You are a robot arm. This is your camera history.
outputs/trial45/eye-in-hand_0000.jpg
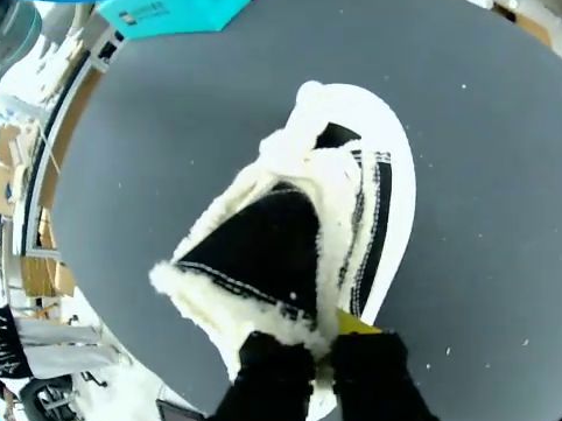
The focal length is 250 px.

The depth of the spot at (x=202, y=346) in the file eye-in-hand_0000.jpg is 0.223 meters.
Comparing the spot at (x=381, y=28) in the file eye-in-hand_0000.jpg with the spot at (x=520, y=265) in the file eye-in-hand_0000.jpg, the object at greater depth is the spot at (x=381, y=28) in the file eye-in-hand_0000.jpg.
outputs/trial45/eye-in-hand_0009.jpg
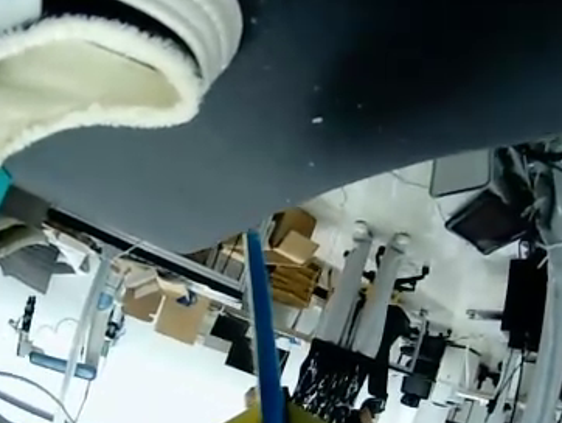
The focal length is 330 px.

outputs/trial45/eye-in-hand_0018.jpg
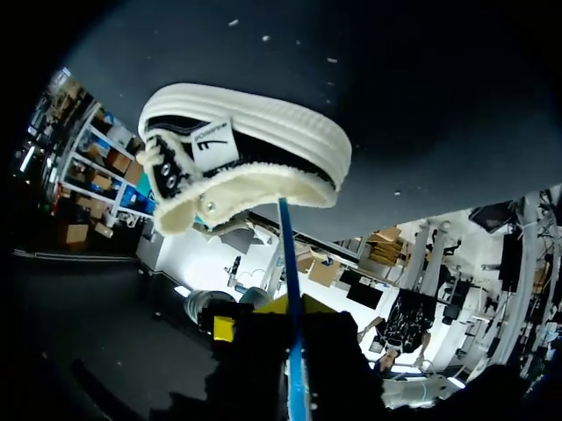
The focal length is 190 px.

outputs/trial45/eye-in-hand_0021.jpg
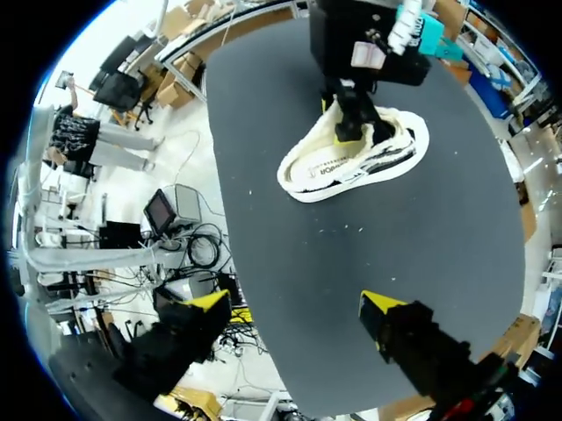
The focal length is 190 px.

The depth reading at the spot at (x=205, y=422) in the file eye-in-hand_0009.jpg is 2.836 meters.
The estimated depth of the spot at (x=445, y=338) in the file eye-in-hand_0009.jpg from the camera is 3.334 meters.
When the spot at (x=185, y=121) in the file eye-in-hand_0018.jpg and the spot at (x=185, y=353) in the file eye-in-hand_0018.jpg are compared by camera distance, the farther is the spot at (x=185, y=353) in the file eye-in-hand_0018.jpg.
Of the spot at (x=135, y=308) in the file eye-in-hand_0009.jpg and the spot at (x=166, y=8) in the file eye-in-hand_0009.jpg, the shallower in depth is the spot at (x=166, y=8) in the file eye-in-hand_0009.jpg.
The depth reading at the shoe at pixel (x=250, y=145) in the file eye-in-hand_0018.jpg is 0.115 meters.
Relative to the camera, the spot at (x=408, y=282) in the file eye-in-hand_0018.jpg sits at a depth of 1.462 meters.
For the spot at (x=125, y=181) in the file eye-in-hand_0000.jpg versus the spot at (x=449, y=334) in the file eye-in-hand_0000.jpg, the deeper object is the spot at (x=125, y=181) in the file eye-in-hand_0000.jpg.
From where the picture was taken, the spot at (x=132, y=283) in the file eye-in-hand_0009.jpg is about 1.452 meters away.
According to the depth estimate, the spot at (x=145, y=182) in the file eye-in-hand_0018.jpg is 0.448 meters from the camera.
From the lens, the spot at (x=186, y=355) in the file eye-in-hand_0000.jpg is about 0.228 meters away.
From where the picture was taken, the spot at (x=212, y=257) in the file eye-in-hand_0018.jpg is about 3.393 meters away.
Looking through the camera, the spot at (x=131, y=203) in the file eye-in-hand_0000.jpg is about 0.283 meters away.
